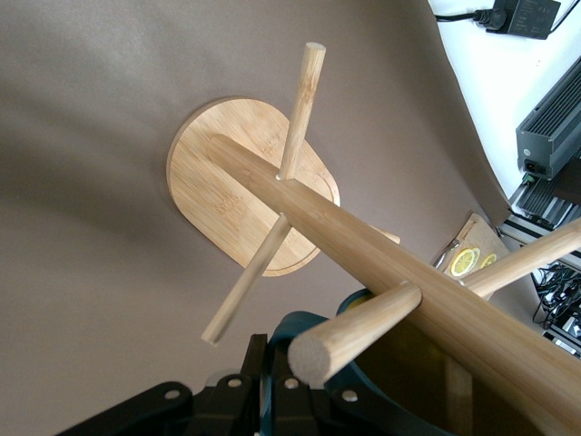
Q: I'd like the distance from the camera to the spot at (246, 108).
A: Approx. 0.296 metres
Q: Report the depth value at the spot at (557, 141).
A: Approx. 0.558 metres
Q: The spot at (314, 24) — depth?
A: Approx. 0.304 metres
